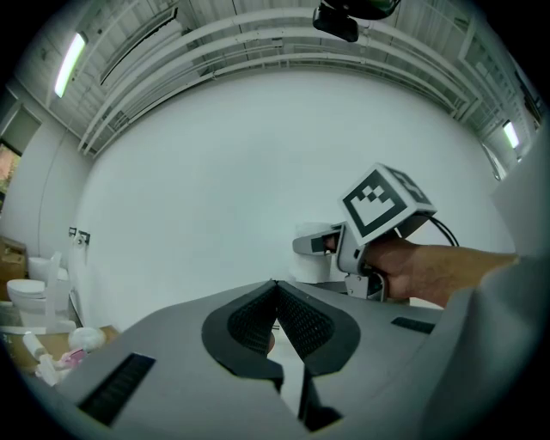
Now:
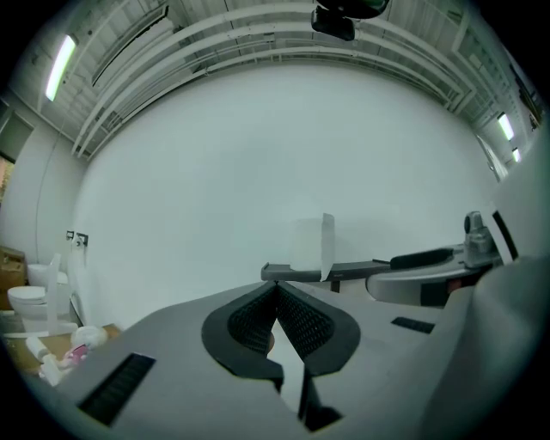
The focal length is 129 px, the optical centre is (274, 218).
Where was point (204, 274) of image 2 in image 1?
[204, 278]
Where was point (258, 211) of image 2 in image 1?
[258, 215]
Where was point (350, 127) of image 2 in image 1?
[352, 129]
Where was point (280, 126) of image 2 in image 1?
[282, 127]
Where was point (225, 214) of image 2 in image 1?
[225, 217]
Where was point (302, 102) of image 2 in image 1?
[305, 102]
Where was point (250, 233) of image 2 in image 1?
[250, 237]
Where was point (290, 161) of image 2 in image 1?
[291, 164]
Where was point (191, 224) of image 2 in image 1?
[190, 227]
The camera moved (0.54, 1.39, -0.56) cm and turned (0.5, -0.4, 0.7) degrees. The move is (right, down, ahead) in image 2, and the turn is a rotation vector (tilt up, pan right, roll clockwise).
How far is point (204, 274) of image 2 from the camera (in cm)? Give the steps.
In image 1: (204, 278)
Lens distortion: too large to triangulate
Estimated depth ≈ 33.1 cm
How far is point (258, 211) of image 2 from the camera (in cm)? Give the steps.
In image 1: (258, 215)
Lens distortion: small
Without the rotation = (258, 215) rotated by (-0.5, 0.4, -0.7) degrees = (259, 216)
Disparity in y = 216 − 211 = 5 px, too small to triangulate
Estimated depth ≈ 36.0 cm
